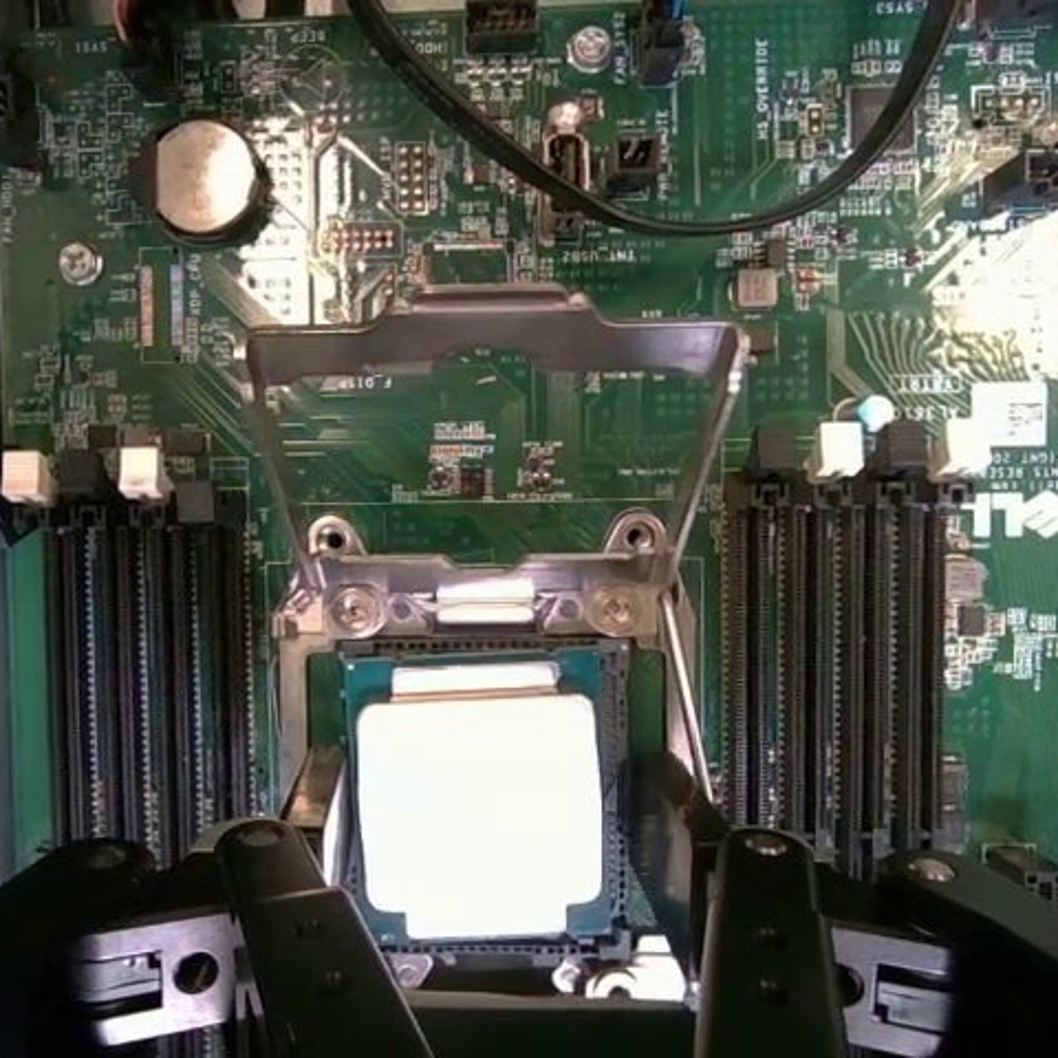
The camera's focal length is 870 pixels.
> Can you see the motherboard socket? Answer yes or no.
Yes
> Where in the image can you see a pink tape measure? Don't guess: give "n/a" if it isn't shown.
n/a
> Find the cpu and give the pixel. Don't guess: give "n/a" if it isn't shown.
[481, 812]
